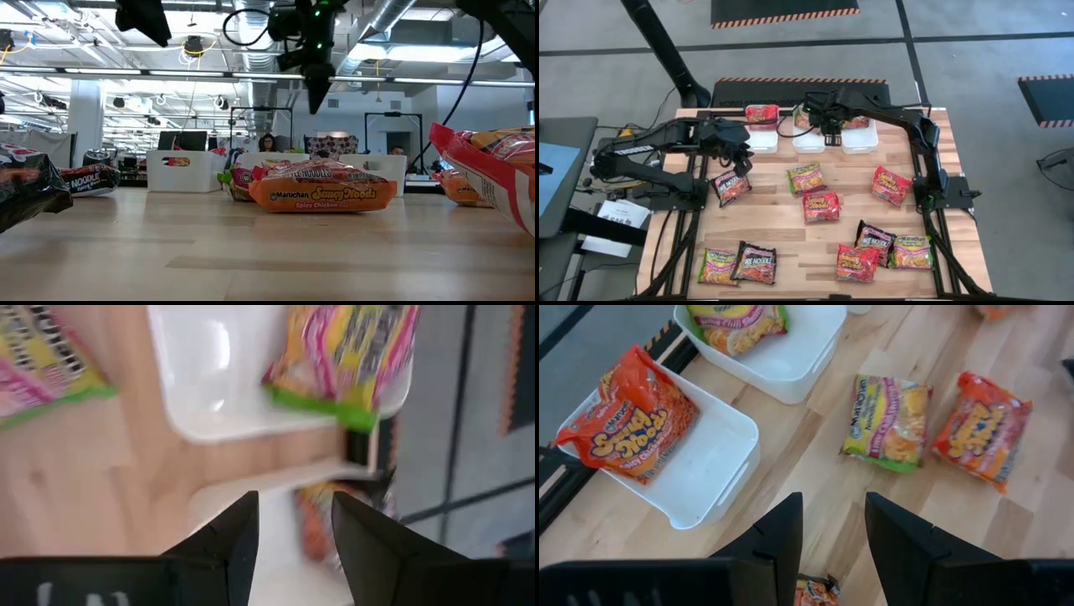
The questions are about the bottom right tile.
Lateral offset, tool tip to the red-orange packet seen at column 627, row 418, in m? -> Left 0.216 m
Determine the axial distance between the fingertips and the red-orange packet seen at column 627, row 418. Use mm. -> 202 mm
